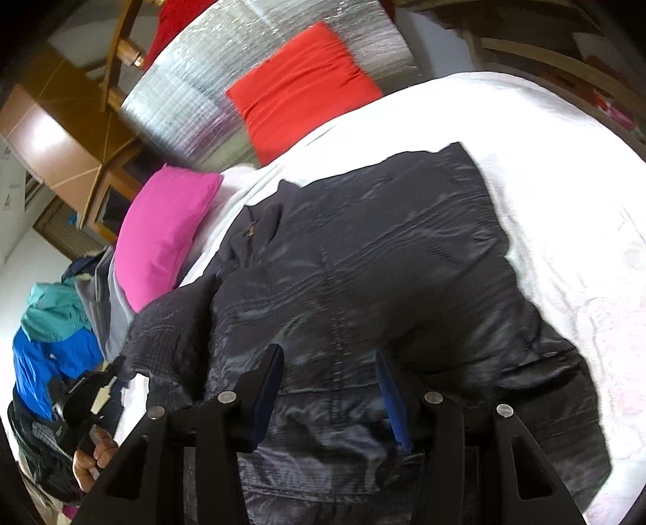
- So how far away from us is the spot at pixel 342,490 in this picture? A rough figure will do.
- Depth: 12 centimetres.
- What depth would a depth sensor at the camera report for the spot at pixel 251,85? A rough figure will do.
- That's 57 centimetres.
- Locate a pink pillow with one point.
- 162,234
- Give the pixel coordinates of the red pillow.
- 303,85
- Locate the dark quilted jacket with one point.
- 363,275
